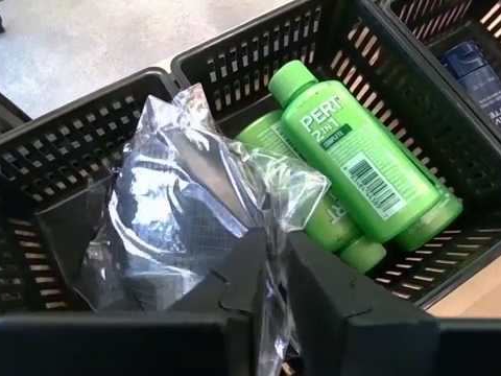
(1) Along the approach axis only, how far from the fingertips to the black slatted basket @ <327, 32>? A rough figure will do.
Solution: 12cm
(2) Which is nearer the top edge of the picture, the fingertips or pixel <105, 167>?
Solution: pixel <105, 167>
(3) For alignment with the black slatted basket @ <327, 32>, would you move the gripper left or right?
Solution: right
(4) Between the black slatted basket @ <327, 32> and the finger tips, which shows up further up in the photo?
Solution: the black slatted basket @ <327, 32>
